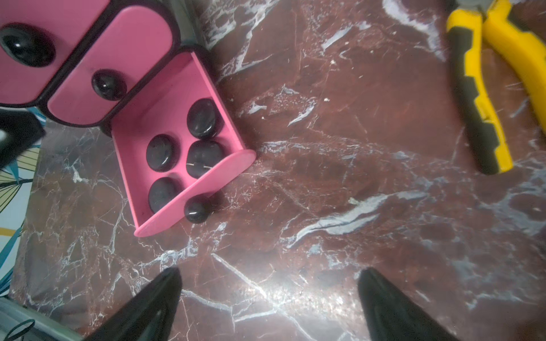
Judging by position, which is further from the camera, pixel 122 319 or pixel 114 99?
pixel 114 99

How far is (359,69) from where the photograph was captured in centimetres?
19.4

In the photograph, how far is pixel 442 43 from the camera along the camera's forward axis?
168 mm

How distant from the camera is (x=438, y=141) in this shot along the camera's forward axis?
158 mm

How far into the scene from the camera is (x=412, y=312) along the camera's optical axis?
0.065 metres

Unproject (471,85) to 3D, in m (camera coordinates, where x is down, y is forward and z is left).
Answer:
(-0.057, 0.143, -0.152)

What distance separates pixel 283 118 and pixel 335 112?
0.058 m

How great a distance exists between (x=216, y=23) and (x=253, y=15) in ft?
0.219

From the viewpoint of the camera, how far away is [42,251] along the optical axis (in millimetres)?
411

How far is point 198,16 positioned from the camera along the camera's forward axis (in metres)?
0.316

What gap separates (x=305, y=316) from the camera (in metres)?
0.179

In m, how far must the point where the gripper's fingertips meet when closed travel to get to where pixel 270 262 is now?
0.114

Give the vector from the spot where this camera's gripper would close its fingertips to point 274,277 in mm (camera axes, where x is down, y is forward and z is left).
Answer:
(54, 101, -6)

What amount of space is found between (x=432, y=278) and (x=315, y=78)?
198 mm

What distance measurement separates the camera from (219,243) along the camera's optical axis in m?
0.230

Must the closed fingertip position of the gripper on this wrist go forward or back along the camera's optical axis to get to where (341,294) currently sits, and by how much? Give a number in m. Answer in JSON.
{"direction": "forward", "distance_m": 0.074}

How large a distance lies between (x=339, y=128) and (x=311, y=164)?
4.4cm

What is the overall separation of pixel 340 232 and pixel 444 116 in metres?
0.126

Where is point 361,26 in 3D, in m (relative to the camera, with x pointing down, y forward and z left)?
(-0.138, 0.201, -0.098)

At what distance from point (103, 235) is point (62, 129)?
32.6cm

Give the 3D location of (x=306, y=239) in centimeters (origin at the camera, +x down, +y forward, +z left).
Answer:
(6.6, 18.9, -3.8)

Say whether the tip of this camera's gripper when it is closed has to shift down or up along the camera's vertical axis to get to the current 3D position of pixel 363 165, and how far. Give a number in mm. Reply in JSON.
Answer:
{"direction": "up", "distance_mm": 52}

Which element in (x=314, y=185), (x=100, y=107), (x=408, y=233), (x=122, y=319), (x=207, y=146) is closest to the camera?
(x=122, y=319)

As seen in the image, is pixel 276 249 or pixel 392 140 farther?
pixel 276 249

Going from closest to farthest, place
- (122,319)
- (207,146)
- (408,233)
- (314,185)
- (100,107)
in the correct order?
1. (122,319)
2. (408,233)
3. (314,185)
4. (207,146)
5. (100,107)

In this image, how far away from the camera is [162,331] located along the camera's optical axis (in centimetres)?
8.1

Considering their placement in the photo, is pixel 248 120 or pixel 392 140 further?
pixel 248 120
